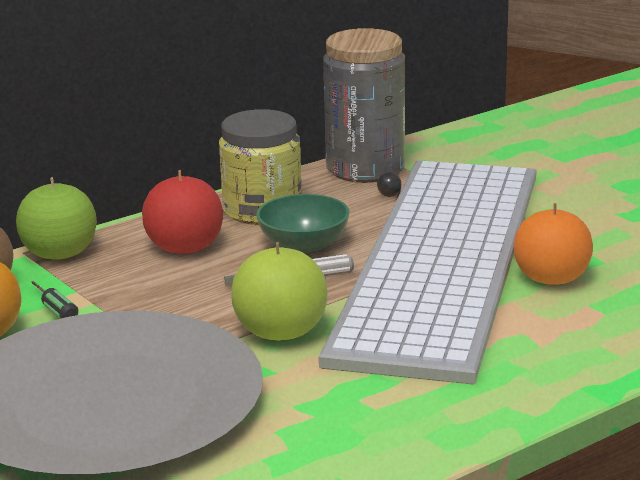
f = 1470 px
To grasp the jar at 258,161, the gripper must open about 0.08 m.
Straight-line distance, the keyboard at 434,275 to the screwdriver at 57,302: 0.34 m.
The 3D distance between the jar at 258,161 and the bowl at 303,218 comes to 0.07 m.
